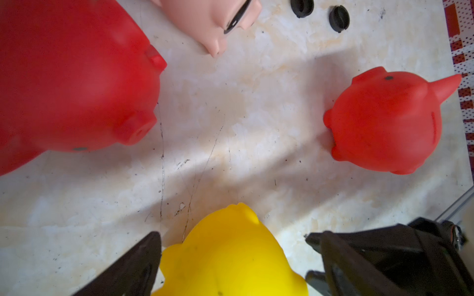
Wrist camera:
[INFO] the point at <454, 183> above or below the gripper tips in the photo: above
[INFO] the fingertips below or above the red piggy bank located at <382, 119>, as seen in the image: below
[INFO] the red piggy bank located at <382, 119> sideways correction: 15 centimetres to the right
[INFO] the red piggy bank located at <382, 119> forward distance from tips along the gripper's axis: 10 centimetres
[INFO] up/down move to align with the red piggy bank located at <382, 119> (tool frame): 3 centimetres up
